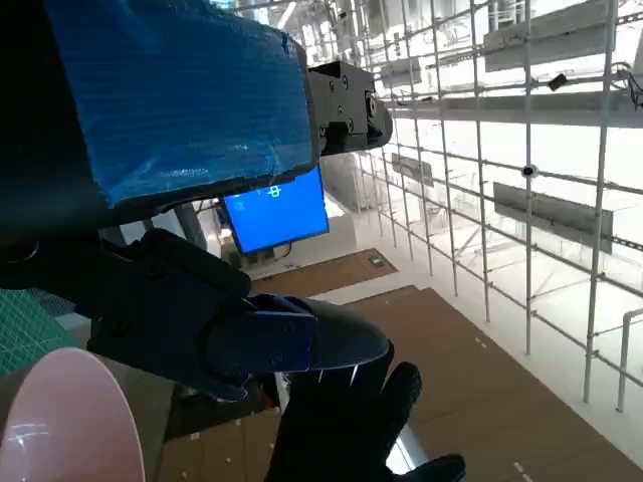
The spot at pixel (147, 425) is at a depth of 2333 mm.
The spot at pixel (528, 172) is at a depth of 2830 mm.
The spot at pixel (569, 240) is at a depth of 2654 mm.
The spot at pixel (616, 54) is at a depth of 1979 mm.
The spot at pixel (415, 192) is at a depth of 4485 mm.
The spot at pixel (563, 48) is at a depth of 2237 mm.
